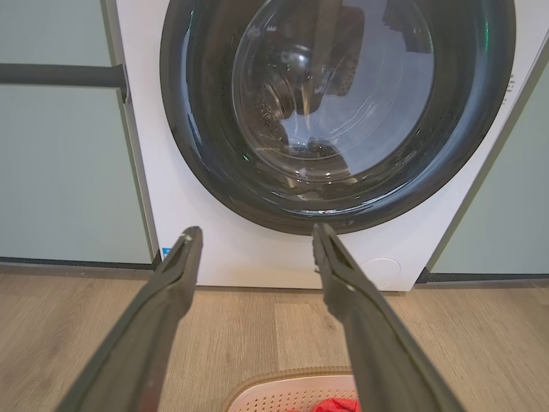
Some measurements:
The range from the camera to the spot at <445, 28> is 37 centimeters.
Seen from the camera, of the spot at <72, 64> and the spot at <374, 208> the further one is the spot at <374, 208>.
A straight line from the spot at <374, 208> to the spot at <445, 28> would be 28 centimeters long.
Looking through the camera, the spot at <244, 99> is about 43 centimeters away.
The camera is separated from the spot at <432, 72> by 40 centimeters.
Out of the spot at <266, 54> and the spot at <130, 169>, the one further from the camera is the spot at <130, 169>.
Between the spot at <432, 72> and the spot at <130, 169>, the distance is 51 centimeters.
